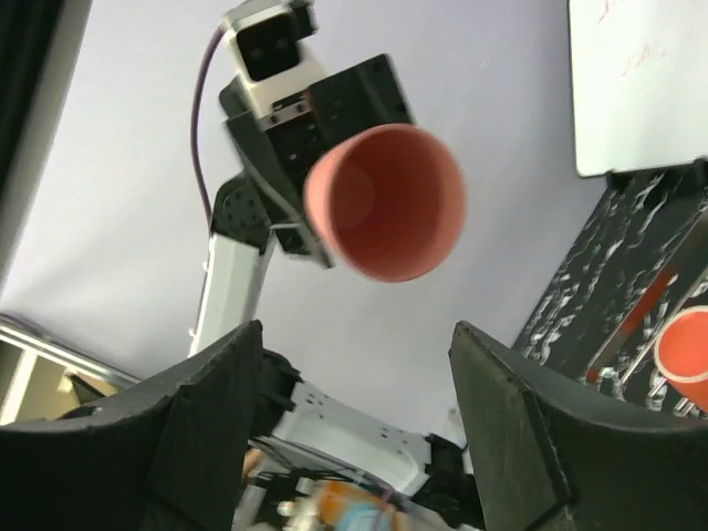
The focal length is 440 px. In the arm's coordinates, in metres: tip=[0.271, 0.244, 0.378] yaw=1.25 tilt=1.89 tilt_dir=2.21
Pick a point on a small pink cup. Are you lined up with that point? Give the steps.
Small pink cup: pixel (384, 194)
Where the gripper would land if lowered vertically: right of the picture
Gap right in the picture ≈ 0.046 m, after correcting for the viewing angle (in raw pixels, the point is left of the landing spot)
Gap up in the picture ≈ 0.135 m
Picture right, in the arm's axes = (cos(yaw), sin(yaw)) = (cos(1.25), sin(1.25)) = (0.315, 0.949)
Picture up, in the arm's axes = (-sin(yaw), cos(yaw)) = (-0.949, 0.315)
Move = gap right * picture right + gap up * picture up = 0.046 * (0.315, 0.949) + 0.135 * (-0.949, 0.315) = (-0.114, 0.086) m
Target = tip + move = (0.271, 0.244) + (-0.114, 0.086) = (0.157, 0.330) m
Length of the move = sqrt((-0.114)^2 + 0.086^2) = 0.143 m
Lined up (within 0.02 m)? 0.143 >= 0.02, so no
